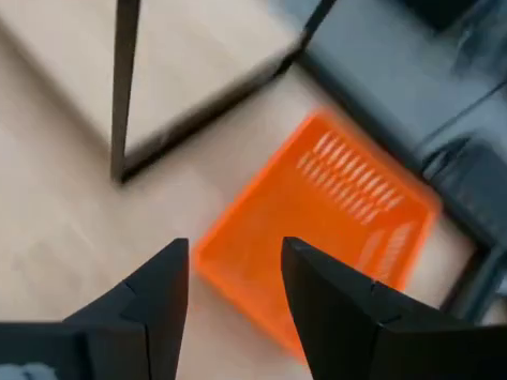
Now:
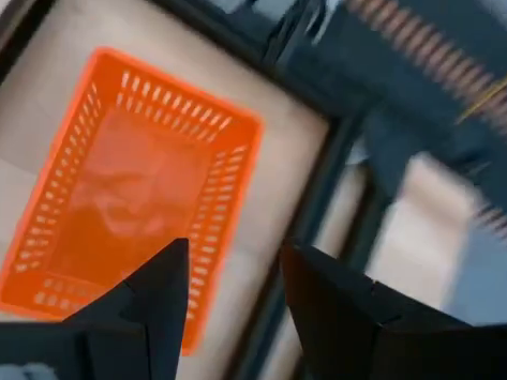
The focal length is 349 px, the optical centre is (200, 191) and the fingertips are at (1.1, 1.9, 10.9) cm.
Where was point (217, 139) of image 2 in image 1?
[374, 218]
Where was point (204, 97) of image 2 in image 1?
[384, 170]
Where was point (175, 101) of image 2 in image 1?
[356, 170]
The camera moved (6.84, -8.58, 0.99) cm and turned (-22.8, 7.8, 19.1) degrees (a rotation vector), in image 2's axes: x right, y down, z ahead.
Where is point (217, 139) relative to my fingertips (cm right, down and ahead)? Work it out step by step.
Match in image 1: (374, 218)
Lens distortion: small
With the camera's turn undone = (374, 218) rotated by (22.8, -7.8, -19.1) degrees = (305, 26)
Parallax in y = 26 - 139 = -113 px
Pixels from centre = 26 - 191 = -165 px
Depth = (focal length · move down - pixels from centre · move ahead) / parallax = (349 · (-8.58) - (-165) · 0.99) / (-113) = (-2994.42 - (-163.35)) / (-113) = -2831.07 / (-113) = 25.1 cm
Right of the camera = (x - centre x) · depth / focal length = (217 - 200) · 25.1 / 349 = 1.2 cm
Down from the camera = (y - centre y) · depth / focal length = (139 - 191) · 25.1 / 349 = -3.7 cm
Offset = (right, down, depth) - fingertips = (1.2, -3.7, 25.1) - (1.1, 1.9, 10.9) = (0.1, -5.6, 14.2) cm
Between the fingers? no
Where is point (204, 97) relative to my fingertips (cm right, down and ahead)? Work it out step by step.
Match in image 1: (384, 170)
Lens distortion: small
With the camera's turn undone = (384, 170) rotated by (22.8, -7.8, -19.1) degrees = (306, -32)
Parallax in y = -32 - 97 = -129 px
Pixels from centre = -32 - 191 = -223 px
Depth = (focal length · move down - pixels from centre · move ahead) / parallax = (349 · (-8.58) - (-223) · 0.99) / (-129) = (-2994.42 - (-220.77)) / (-129) = -2773.65 / (-129) = 21.5 cm
Right of the camera = (x - centre x) · depth / focal length = (204 - 200) · 21.5 / 349 = 0.2 cm
Down from the camera = (y - centre y) · depth / focal length = (97 - 191) · 21.5 / 349 = -5.8 cm
Offset = (right, down, depth) - fingertips = (0.2, -5.8, 21.5) - (1.1, 1.9, 10.9) = (-0.9, -7.7, 10.6) cm
Between the fingers? no
